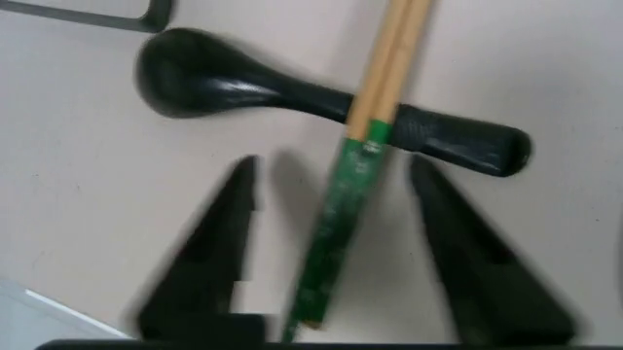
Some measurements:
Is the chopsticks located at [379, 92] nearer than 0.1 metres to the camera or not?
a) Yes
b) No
b

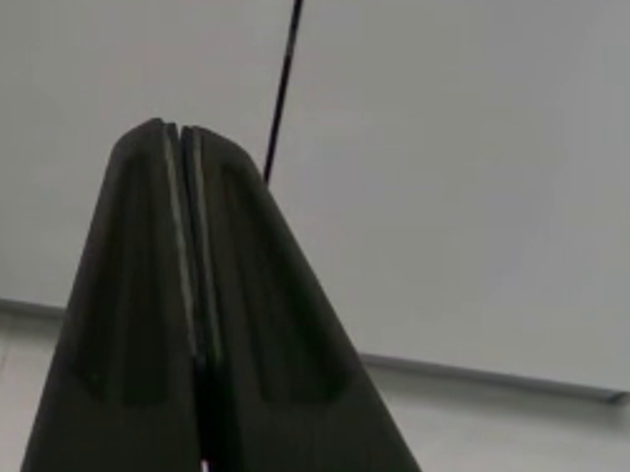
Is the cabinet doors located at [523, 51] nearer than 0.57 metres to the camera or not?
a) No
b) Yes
b

